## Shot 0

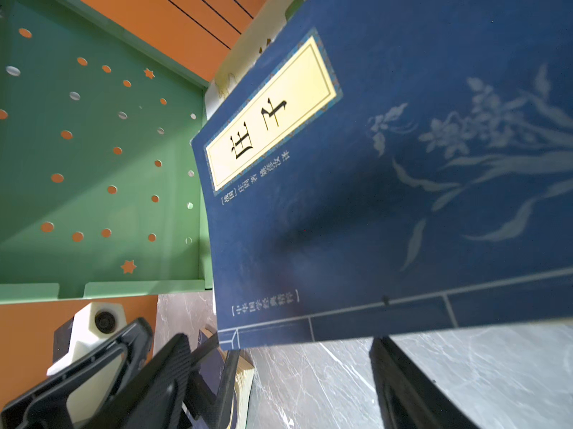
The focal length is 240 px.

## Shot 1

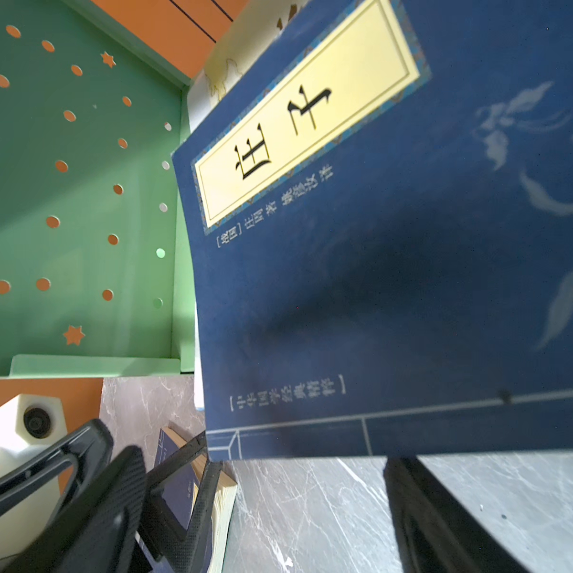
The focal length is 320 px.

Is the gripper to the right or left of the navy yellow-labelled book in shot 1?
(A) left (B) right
(A)
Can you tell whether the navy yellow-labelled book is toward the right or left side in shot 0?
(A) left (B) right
(B)
